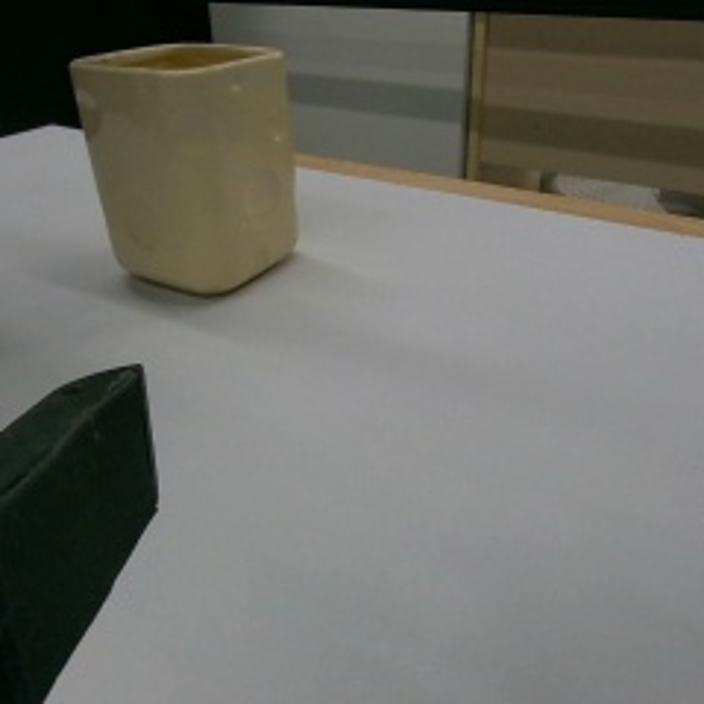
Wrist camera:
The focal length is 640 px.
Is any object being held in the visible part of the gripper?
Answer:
No, none visible.
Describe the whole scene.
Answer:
A cream cup with rounded corners stands on a broad white surface, with a dark green-black block-like shape entering from the left edge. Behind the surface are a strip of light wood and grey and brown striped panels. The rest of the white surface is mostly bare.
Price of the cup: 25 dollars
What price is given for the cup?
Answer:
25 dollars
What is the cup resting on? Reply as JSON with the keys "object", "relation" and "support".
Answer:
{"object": "cup", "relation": "on", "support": "white surface"}
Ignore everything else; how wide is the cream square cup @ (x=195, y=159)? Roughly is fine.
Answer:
10 centimetres
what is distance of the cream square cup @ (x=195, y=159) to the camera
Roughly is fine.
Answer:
28 centimetres
